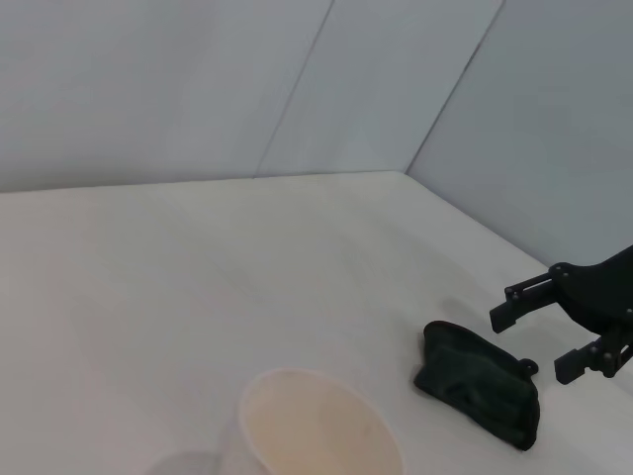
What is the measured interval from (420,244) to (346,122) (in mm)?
175

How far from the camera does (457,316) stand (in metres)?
0.596

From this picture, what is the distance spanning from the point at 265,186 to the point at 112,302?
30.3 centimetres

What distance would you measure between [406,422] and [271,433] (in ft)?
0.535

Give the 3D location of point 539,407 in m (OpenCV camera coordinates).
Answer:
(0.177, 0.129, 0.468)

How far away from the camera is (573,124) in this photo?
2.670 ft

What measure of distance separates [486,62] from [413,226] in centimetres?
28.1

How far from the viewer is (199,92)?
0.533 meters

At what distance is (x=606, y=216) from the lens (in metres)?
0.810

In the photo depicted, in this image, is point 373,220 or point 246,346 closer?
point 246,346

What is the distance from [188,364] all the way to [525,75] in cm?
67.3

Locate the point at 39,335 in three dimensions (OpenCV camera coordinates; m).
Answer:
(-0.148, 0.052, 0.332)

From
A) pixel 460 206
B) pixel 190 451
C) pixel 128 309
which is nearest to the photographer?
pixel 190 451

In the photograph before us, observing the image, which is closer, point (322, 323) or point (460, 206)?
point (322, 323)

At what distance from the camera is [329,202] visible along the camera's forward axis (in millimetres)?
706

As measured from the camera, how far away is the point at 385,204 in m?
0.791

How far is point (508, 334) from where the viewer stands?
0.613 m

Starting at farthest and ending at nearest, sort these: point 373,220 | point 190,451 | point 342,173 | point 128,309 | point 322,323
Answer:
point 342,173 > point 373,220 > point 322,323 > point 128,309 > point 190,451

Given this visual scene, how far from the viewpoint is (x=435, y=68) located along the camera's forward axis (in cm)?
81.5

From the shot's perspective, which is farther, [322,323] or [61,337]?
[322,323]

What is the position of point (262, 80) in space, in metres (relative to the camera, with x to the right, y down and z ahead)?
(-0.046, -0.154, 0.582)

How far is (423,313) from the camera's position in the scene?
56.9 cm

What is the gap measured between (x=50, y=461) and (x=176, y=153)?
34.2cm
